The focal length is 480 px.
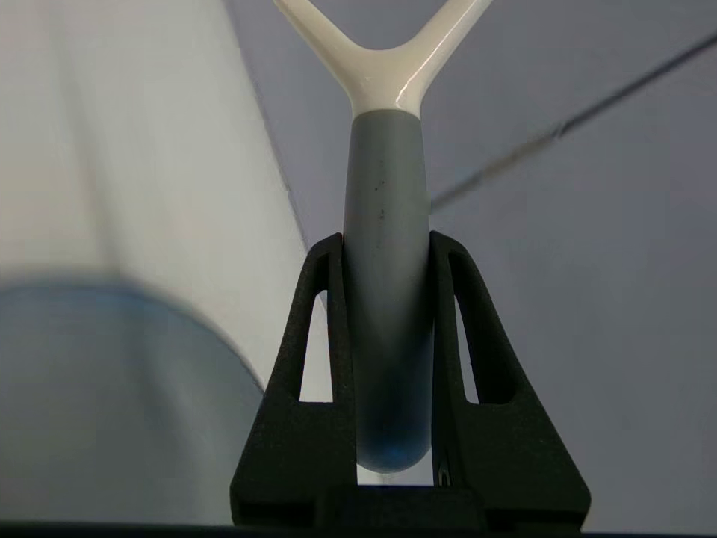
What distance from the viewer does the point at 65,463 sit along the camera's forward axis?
21.8 cm

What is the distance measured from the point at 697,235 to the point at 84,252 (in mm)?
324

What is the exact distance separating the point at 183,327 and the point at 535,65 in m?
0.248

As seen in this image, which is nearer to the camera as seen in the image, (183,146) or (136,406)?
(136,406)

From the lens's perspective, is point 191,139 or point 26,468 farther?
point 191,139

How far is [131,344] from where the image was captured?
0.833 ft

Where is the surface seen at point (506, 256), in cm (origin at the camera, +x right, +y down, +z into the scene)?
(9.0, -0.7, 30.0)

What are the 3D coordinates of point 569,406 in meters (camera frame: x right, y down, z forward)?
(0.127, 0.084, 0.297)

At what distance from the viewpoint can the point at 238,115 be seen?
0.379 metres

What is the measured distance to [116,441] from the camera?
234 mm

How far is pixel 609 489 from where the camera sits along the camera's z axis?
0.290 metres

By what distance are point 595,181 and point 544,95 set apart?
5.5cm

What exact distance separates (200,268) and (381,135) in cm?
20.9

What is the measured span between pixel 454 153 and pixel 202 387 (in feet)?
0.681

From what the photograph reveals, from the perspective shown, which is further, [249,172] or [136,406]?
[249,172]

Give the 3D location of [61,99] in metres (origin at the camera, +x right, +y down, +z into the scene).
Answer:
(-0.187, -0.106, 0.294)

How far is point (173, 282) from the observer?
0.291 m

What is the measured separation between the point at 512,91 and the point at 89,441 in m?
0.291

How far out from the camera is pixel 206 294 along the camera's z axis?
0.302 meters

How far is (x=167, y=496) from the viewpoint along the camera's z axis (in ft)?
0.780

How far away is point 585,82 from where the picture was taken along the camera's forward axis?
0.257 metres
